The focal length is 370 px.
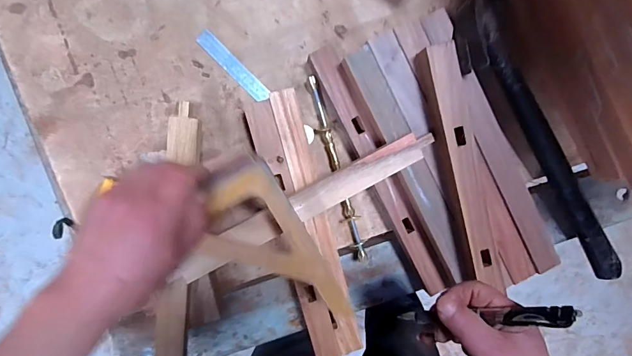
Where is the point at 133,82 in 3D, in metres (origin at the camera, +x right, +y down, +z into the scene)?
(-0.210, -0.110, 0.446)

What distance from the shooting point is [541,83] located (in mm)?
465

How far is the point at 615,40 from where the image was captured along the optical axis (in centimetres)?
35.4

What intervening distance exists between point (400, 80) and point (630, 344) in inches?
58.10

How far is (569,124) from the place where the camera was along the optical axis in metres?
0.46

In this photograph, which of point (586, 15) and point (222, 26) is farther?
point (222, 26)

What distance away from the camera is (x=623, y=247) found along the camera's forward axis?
1254mm

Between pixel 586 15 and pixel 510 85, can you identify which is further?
pixel 510 85

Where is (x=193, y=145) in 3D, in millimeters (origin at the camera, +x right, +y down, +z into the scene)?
(-130, -34, 403)

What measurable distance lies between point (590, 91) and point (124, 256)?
19.46 inches

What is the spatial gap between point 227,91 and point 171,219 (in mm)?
210

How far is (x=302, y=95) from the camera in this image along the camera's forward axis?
0.46 metres

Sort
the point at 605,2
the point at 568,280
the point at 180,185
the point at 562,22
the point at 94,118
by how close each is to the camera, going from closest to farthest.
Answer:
the point at 180,185 < the point at 605,2 < the point at 562,22 < the point at 94,118 < the point at 568,280

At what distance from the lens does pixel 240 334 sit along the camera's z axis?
479 mm

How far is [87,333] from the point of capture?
0.893 ft

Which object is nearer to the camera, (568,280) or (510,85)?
(510,85)

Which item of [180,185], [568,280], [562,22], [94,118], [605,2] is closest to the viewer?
[180,185]

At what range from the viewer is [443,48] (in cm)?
37.9

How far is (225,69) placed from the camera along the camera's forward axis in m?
0.45

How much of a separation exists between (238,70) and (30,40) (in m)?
0.23

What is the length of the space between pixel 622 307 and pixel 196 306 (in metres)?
1.42

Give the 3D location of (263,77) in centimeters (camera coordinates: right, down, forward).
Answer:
(-6.2, -12.1, 45.6)

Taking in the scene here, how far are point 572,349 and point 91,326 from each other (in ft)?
4.93
